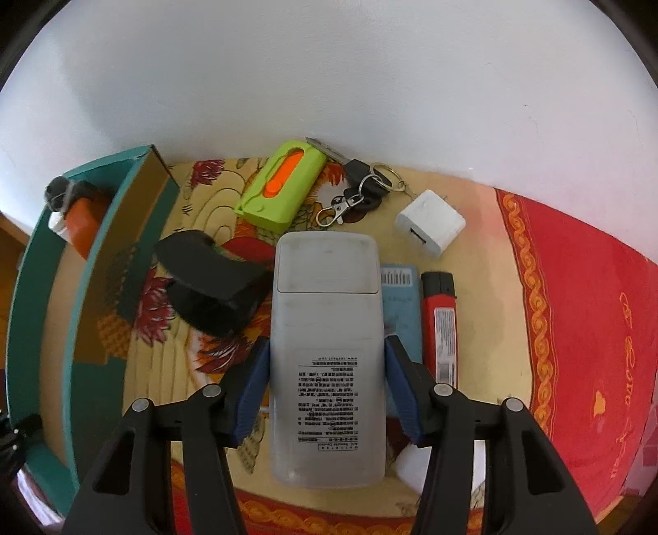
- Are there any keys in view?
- Yes, there is a key on a ring near the wall.
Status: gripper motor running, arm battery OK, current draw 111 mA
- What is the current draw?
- The current draw is 111 mA.
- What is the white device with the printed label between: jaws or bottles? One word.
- Jaws
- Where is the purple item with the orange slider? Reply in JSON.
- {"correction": "The item with the orange slider is lime green, not purple.", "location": "at the back of the table, left of the keys"}
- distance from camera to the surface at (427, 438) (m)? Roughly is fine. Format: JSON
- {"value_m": 0.06}
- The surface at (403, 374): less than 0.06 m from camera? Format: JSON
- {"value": false}
